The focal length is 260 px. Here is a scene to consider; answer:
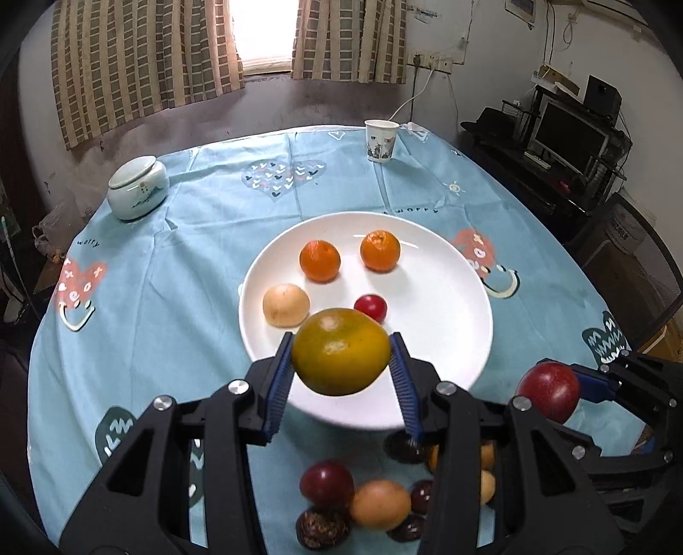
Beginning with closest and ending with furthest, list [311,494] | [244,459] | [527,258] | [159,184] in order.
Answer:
1. [244,459]
2. [311,494]
3. [527,258]
4. [159,184]

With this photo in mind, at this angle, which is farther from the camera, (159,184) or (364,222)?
(159,184)

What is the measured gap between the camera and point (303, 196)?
0.417m

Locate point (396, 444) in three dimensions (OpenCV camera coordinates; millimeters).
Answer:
(44, 136, 170)

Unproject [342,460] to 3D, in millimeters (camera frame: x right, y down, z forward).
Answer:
(1, 155, 173)

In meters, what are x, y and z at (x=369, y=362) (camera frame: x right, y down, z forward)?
(0.011, 0.036, 0.098)

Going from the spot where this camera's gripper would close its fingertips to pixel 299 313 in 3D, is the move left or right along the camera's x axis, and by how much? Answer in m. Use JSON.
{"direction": "left", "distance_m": 0.038}

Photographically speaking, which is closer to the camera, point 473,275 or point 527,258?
point 473,275

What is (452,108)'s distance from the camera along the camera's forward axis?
1071mm

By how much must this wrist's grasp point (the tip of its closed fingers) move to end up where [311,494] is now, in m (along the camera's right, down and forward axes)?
(-0.021, 0.122, 0.003)

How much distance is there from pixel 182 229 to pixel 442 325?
15.09 inches

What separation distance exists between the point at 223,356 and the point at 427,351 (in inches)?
7.89

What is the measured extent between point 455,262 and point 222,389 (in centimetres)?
28.4

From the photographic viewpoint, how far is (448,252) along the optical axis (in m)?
0.301

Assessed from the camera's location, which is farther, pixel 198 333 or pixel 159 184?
pixel 159 184

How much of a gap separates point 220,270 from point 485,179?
514mm

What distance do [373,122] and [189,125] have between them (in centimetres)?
85.1

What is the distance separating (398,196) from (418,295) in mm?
208

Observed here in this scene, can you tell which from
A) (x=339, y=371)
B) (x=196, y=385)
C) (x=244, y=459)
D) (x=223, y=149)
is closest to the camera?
(x=244, y=459)

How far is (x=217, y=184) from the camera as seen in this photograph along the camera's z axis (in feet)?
1.440

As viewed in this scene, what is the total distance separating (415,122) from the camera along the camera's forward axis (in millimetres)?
1090

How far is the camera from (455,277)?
0.944 feet

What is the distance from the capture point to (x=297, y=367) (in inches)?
3.98

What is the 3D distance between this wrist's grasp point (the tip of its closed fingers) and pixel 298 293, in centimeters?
12.1

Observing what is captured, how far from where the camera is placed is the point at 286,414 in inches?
7.80

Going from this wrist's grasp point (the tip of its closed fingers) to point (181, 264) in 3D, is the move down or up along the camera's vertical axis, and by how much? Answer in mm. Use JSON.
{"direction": "up", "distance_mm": 44}

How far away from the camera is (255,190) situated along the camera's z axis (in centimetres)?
43.0
